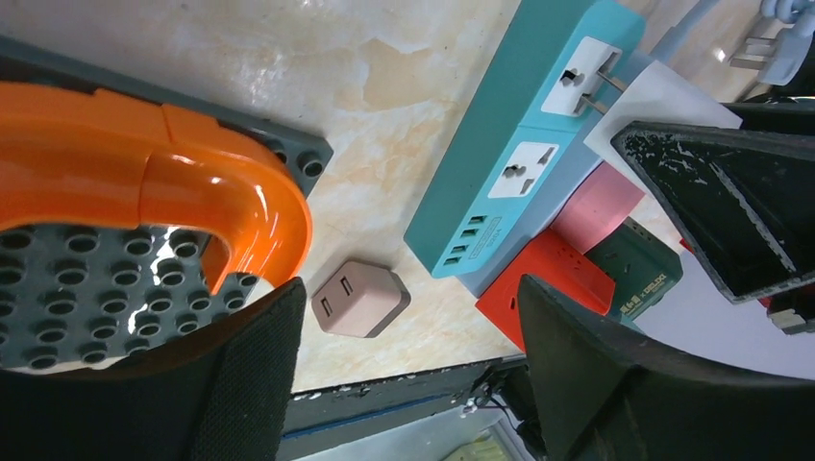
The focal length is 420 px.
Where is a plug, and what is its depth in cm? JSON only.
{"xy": [662, 91], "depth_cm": 16.5}
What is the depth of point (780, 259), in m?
0.147
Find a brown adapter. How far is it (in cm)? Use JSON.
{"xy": [358, 300], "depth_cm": 22.8}
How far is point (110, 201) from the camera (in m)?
0.114
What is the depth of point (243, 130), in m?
0.141
